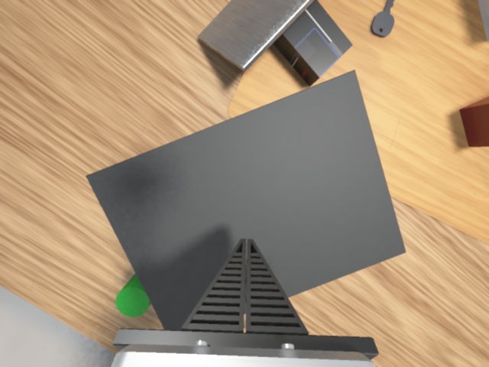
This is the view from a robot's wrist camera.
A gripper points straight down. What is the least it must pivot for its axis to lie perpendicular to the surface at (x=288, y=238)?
0°
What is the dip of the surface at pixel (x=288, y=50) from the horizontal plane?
90°
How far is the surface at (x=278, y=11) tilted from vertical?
56°
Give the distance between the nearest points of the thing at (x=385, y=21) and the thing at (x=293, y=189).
81 mm
